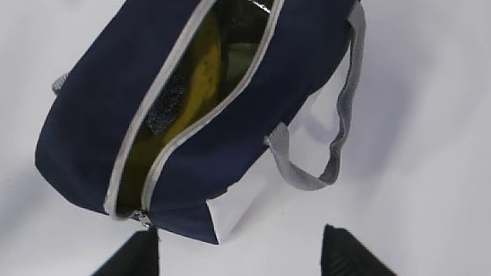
Q: Advance the TCP 400 millimetres along its approach direction: would it remain short of the lunch bag seen at x=107, y=112? (yes/no)
A: no
Q: Which way to the lunch bag seen at x=107, y=112 from the tool tip, left or right?
A: left
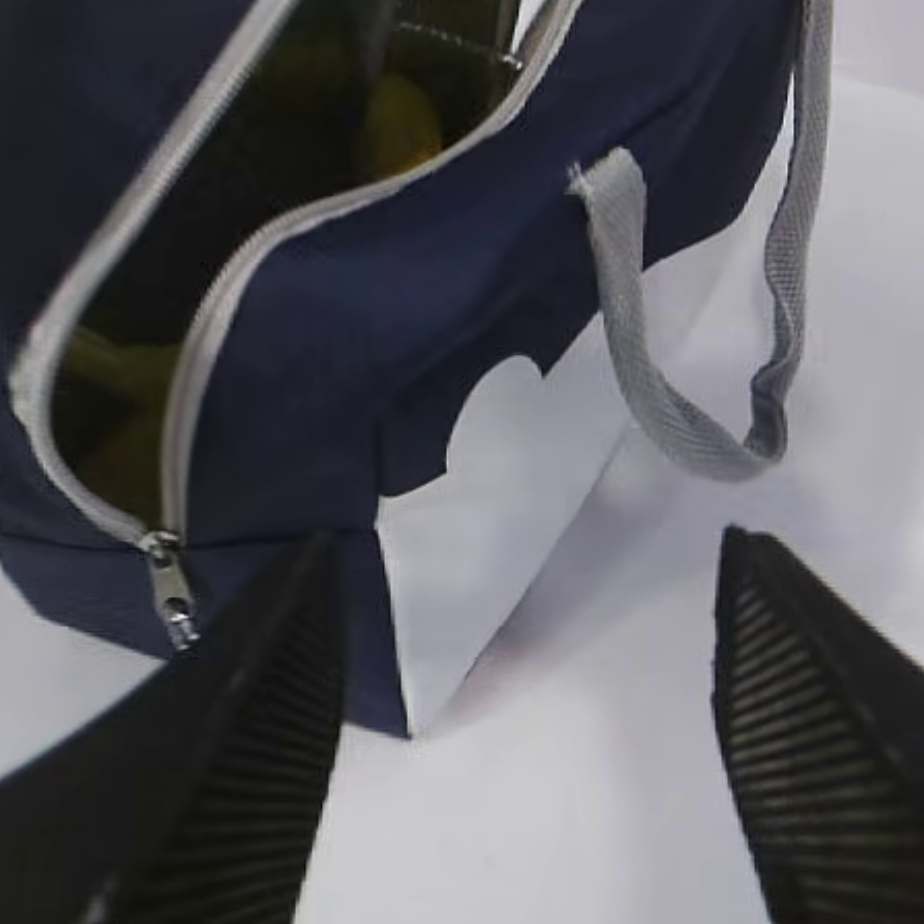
Q: Advance the TCP 170 millimetres along its approach direction: would it remain short of the open bag seen at x=408, y=323? (yes/no)
A: no
Q: Which way to the open bag seen at x=408, y=323 from the tool tip, left or right?
A: left
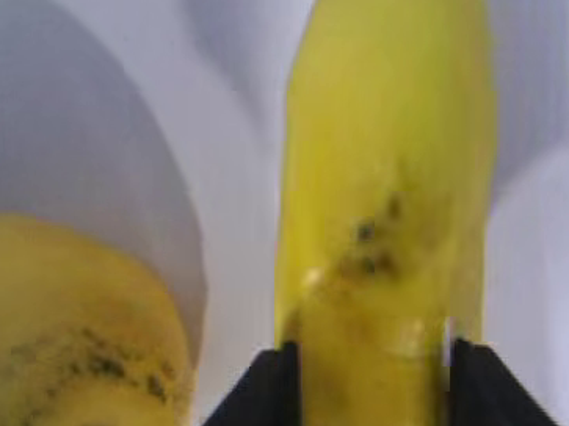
Q: Which way to the pear seen at x=16, y=406 from the tool tip, left or right?
A: left
